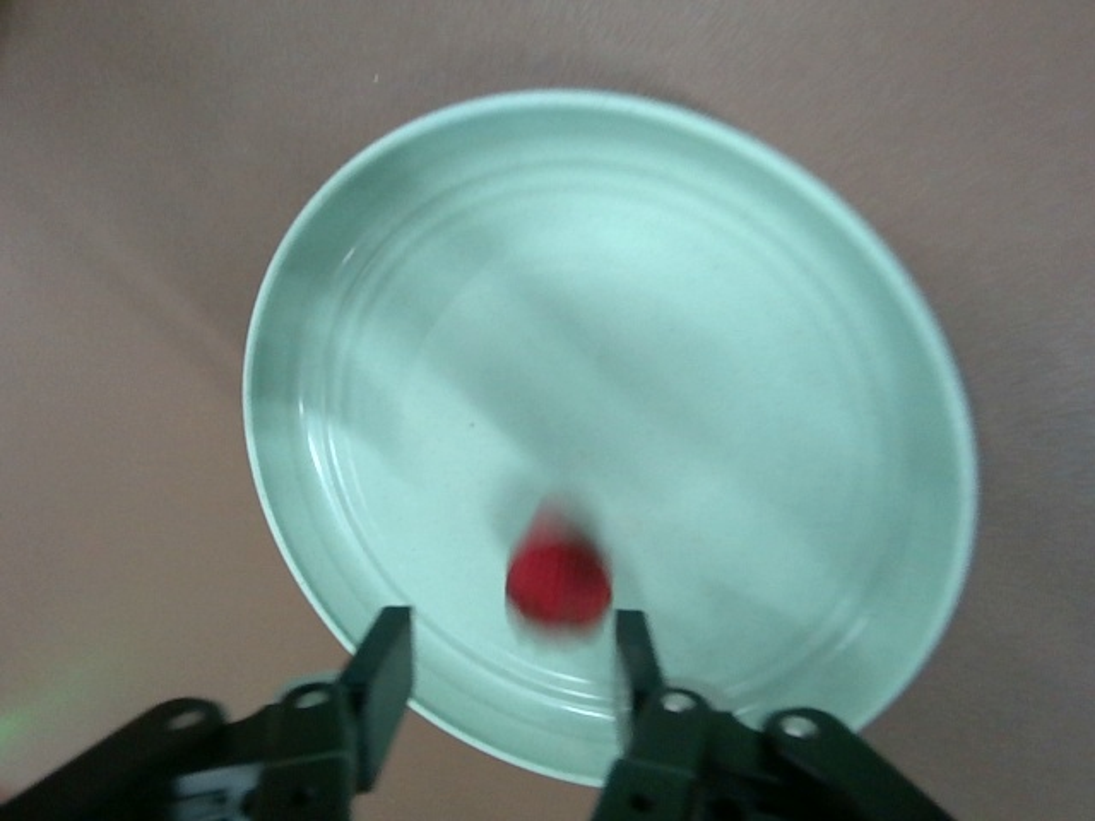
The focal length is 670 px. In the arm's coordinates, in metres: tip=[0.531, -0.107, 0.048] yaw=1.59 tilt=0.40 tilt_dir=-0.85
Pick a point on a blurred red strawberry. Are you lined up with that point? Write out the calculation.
Blurred red strawberry: pixel (560, 580)
Going straight down, the gripper lands at: (553, 593)
Gap right in the picture ≈ 0.001 m
Gap up in the picture ≈ 0.002 m
Picture right, in the arm's axes = (cos(yaw), sin(yaw)) = (cos(1.59), sin(1.59)) = (-0.019, 1.000)
Picture up, in the arm's axes = (-sin(yaw), cos(yaw)) = (-1.000, -0.019)
Move = gap right × picture right + gap up × picture up = 0.001 × (-0.019, 1.000) + 0.002 × (-1.000, -0.019) = (-0.002, 0.001) m
Target = tip + move = (0.531, -0.107) + (-0.002, 0.001) = (0.529, -0.106) m
Distance to move = √((-0.002)² + 0.001²) = 0.002 m
Lined up (within 0.02 m)? 0.002 < 0.02, so yes
